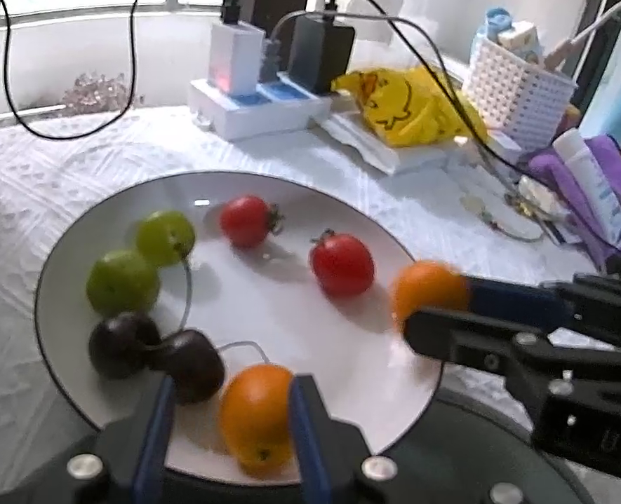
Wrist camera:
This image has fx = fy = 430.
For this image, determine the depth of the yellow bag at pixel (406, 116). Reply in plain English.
That's 13 inches.
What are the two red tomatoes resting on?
A white plate
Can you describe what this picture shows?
Robot grippers reach toward a plate of colorful fruit on a table with a white cloth, with chargers, a yellow packet and a white basket behind it.
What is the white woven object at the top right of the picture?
A basket holding small items
